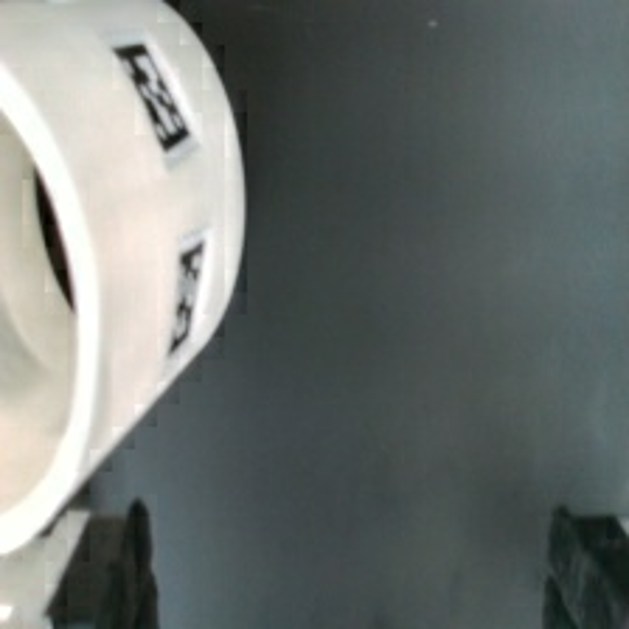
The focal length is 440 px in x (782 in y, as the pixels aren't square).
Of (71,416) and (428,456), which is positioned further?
(428,456)

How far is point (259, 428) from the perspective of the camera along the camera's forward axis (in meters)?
0.202

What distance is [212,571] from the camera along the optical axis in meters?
0.212

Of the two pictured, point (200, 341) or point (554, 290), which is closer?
point (200, 341)

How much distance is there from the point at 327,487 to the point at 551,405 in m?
0.105

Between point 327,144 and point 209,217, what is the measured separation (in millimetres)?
58

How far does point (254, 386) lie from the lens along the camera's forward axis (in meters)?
0.199

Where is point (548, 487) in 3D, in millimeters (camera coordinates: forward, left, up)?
(209, -108, -47)

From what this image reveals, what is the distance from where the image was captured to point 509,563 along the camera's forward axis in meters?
0.214

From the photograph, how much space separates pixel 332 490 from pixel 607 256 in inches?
5.28

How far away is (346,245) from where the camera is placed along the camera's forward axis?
0.191 metres

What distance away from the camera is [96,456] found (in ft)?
0.325

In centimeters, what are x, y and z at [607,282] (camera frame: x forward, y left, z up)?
(19.5, -12.7, 0.7)

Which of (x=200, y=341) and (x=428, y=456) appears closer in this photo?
(x=200, y=341)

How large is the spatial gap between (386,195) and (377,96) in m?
0.023

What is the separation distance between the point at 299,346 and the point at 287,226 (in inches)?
1.21

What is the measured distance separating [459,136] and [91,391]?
150 millimetres

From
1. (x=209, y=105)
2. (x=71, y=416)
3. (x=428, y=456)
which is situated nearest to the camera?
(x=71, y=416)

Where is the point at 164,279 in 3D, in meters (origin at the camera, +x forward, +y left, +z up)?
(0.118, 0.041, 0.005)

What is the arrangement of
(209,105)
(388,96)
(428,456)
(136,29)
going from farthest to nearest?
(428,456) > (388,96) > (209,105) > (136,29)

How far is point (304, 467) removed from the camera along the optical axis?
0.205 metres

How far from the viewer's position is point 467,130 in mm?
184

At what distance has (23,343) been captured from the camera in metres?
0.151
